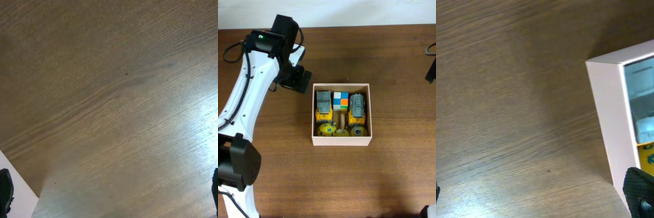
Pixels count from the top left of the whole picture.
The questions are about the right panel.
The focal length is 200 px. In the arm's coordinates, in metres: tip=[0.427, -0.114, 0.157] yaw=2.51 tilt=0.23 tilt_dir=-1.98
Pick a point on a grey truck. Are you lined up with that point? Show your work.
Grey truck: at (650, 103)
Where the gripper would land: (539, 106)
Error right in the image ~ 0.103 m
Error up in the image ~ 0.021 m
Image right, in the arm's axes = (cos(yaw), sin(yaw)) = (cos(2.51), sin(2.51)) = (-0.807, 0.590)
Image up, in the arm's axes = (-sin(yaw), cos(yaw)) = (-0.590, -0.807)
Move = error right * image right + error up * image up = 0.103 * (-0.807, 0.590) + 0.021 * (-0.590, -0.807) = (-0.096, 0.044) m
Target = tip + move = (0.427, -0.114) + (-0.096, 0.044) = (0.331, -0.070) m
Distance to move = sqrt((-0.096)**2 + 0.044**2) = 0.106 m
Lined up (within 0.02 m)? 0.106 >= 0.02, so no
